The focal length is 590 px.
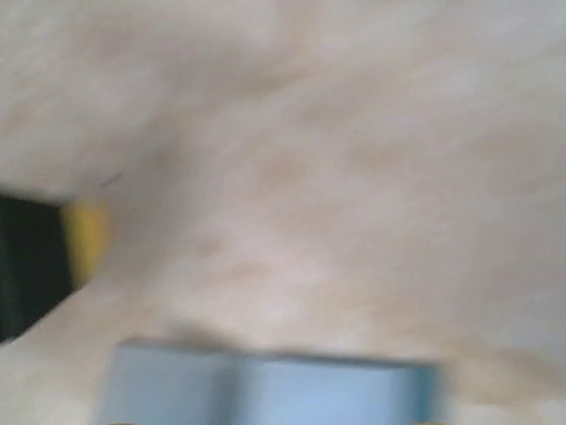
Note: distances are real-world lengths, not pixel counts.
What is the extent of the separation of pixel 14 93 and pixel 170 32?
0.13m

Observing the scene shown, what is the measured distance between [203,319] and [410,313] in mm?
99

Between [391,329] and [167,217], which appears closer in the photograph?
[391,329]

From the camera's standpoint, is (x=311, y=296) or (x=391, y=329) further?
(x=311, y=296)

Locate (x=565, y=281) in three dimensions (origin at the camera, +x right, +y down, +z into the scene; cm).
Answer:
(10.7, 2.6, 22.5)

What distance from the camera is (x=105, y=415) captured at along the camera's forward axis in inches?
11.11

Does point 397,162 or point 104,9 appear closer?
point 397,162

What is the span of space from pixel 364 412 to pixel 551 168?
0.12m

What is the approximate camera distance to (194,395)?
0.872 feet

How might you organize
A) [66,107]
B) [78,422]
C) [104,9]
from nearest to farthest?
[78,422]
[66,107]
[104,9]

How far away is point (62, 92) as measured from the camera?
39.7cm

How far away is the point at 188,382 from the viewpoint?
27.0cm

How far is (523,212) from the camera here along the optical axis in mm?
241

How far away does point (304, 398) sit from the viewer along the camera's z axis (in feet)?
0.81

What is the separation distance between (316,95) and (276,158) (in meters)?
0.04

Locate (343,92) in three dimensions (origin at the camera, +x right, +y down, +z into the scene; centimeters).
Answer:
(3.0, -6.1, 30.2)

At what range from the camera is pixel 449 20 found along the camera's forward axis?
29.3 centimetres

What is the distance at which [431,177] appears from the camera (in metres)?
0.26

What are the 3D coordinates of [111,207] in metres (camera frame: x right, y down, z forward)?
(-0.098, -0.002, 0.336)

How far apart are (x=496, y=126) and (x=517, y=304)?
0.08m

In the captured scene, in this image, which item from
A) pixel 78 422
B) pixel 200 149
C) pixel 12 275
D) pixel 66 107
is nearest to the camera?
pixel 12 275

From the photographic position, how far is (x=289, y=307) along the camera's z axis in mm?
267

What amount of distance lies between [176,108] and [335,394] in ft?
0.62
